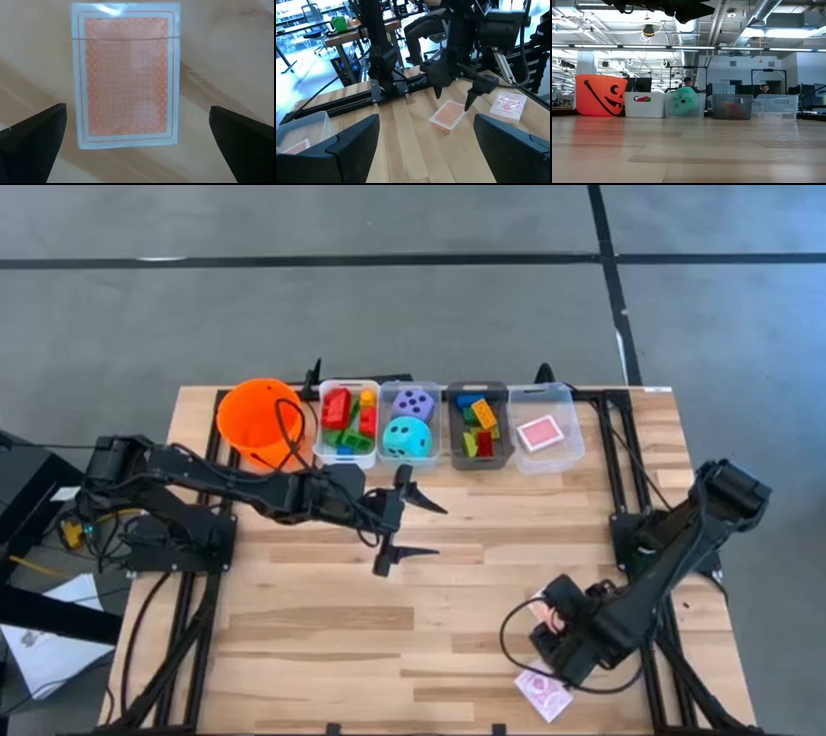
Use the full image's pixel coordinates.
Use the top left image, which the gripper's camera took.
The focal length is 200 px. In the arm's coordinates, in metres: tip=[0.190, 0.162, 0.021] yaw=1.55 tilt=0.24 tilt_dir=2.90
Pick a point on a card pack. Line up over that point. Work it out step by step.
Card pack: pixel (126, 73)
Spot straight below the gripper: (136, 104)
Error right in the image ≈ -0.006 m
Error up in the image ≈ 0.019 m
Image right, in the arm's axes = (cos(yaw), sin(yaw)) = (cos(1.55), sin(1.55)) = (0.021, 1.000)
Image up, in the arm's axes = (-sin(yaw), cos(yaw)) = (-1.000, 0.021)
Move = error right × image right + error up × image up = -0.006 × (0.021, 1.000) + 0.019 × (-1.000, 0.021) = (-0.019, -0.006) m
Goal = tip + move = (0.190, 0.162) + (-0.019, -0.006) = (0.171, 0.156) m
Length of the move = √((-0.019)² + (-0.006)²) = 0.01992 m
Lined up before moving (within 0.02 m)? 0.01992 < 0.02, so yes
